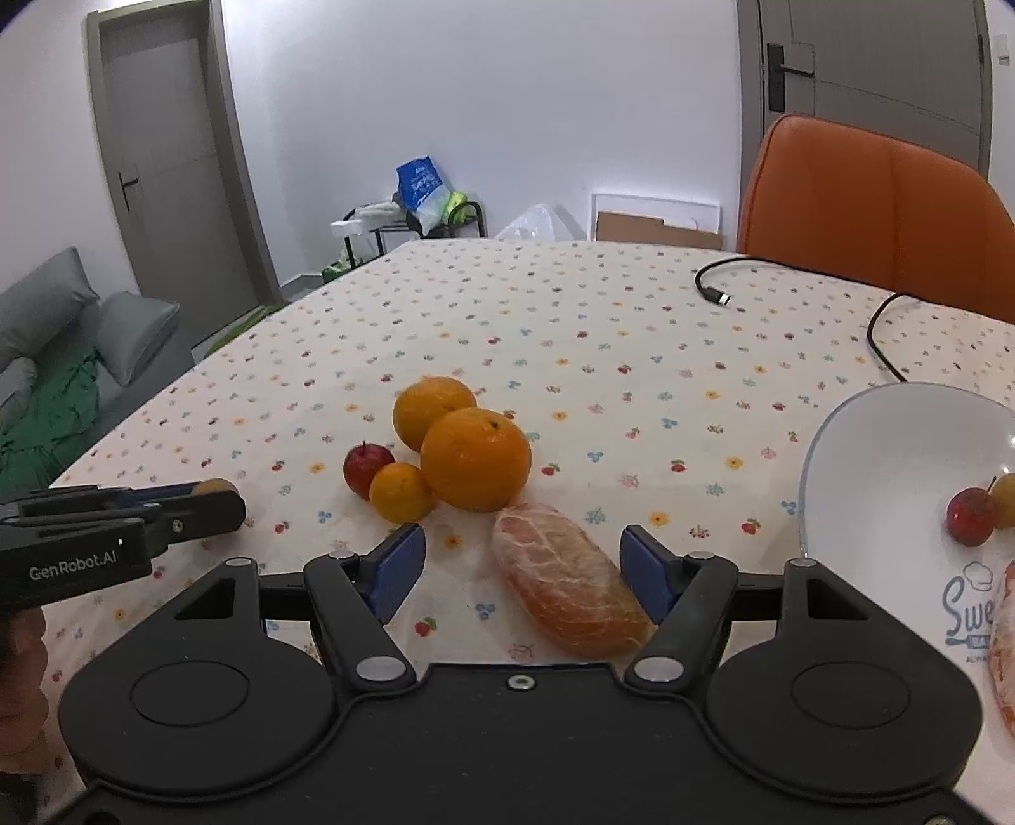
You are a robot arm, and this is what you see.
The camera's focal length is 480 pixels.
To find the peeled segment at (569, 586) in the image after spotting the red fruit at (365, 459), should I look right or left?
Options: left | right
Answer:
right
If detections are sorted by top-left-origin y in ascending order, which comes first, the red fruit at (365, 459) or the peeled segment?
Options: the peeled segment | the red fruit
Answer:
the red fruit
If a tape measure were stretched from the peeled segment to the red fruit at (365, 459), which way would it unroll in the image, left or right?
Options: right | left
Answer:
left
